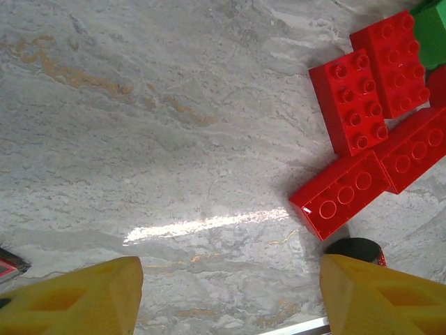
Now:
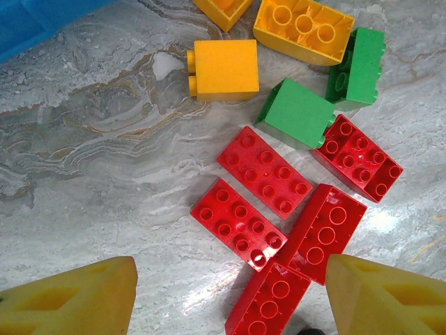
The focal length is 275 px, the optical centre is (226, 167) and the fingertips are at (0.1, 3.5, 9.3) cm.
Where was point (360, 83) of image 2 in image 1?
out of view
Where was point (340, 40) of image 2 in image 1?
out of view
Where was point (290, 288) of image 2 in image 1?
[371, 183]
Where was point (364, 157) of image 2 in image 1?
out of view
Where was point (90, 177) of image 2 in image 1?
out of view
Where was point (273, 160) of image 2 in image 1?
[416, 54]
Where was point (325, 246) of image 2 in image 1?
[414, 159]
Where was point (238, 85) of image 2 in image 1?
out of view
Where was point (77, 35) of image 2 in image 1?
out of view
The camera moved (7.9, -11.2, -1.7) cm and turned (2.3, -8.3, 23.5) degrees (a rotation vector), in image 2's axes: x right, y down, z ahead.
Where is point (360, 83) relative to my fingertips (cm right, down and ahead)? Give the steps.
Match in image 1: out of view, so can't triangulate
Depth ≈ 17.6 cm
Right of the camera = (x − centre x) × depth / focal length = (360 − 226) × 17.6 / 275 = 8.6 cm
Down from the camera = (y − centre y) × depth / focal length = (83 − 167) × 17.6 / 275 = -5.4 cm
Offset = (right, down, depth) − fingertips = (8.6, -5.4, 17.6) − (0.1, 3.5, 9.3) = (8.5, -8.9, 8.3) cm
Would the fingertips close on that exact spot? no
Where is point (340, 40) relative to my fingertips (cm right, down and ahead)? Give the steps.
Match in image 1: out of view, so can't triangulate
Depth ≈ 18.4 cm
Right of the camera ≈ 7.7 cm
Down from the camera ≈ -8.7 cm
Offset = (right, down, depth) − fingertips = (7.7, -8.7, 18.4) − (0.1, 3.5, 9.3) = (7.6, -12.2, 9.1) cm
Would the fingertips close on that exact spot? no
